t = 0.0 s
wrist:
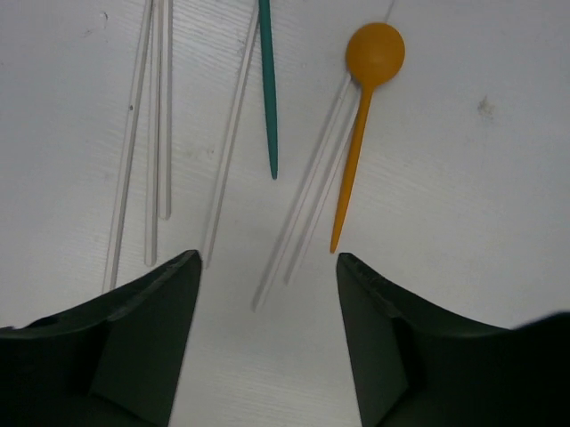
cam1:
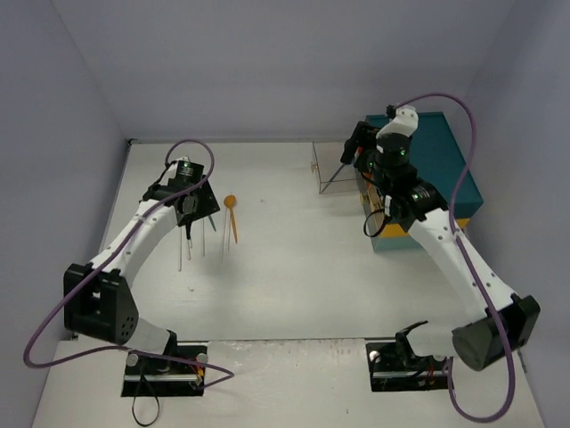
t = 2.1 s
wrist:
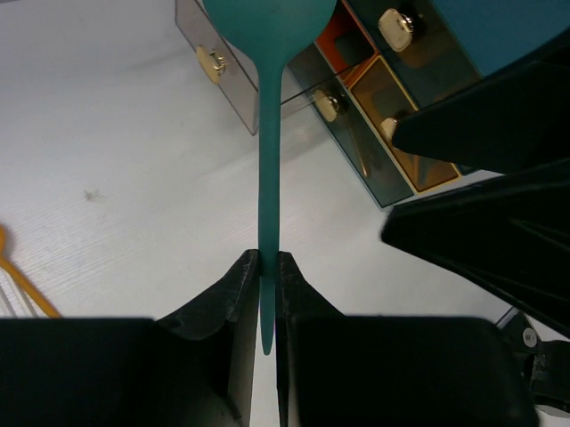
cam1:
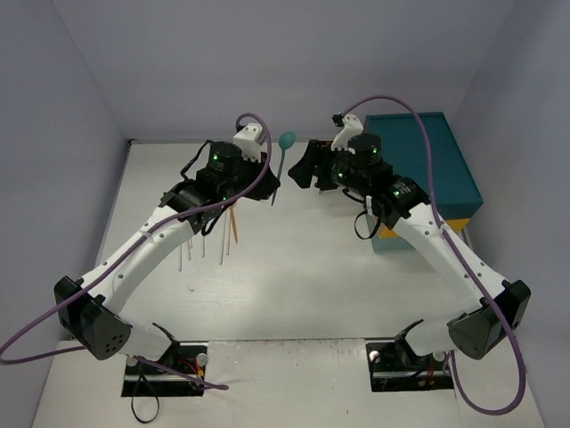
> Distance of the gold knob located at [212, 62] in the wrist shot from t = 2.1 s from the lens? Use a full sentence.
The camera is separated from the gold knob located at [212, 62] in the wrist shot from t = 2.1 s by 342 mm.
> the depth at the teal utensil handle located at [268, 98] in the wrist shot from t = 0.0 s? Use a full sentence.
The picture puts the teal utensil handle located at [268, 98] in the wrist shot from t = 0.0 s at a depth of 249 mm.
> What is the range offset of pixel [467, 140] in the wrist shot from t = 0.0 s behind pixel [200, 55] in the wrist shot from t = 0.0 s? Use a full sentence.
Relative to the camera, pixel [467, 140] in the wrist shot from t = 0.0 s is deeper than pixel [200, 55] in the wrist shot from t = 0.0 s by 46 mm.
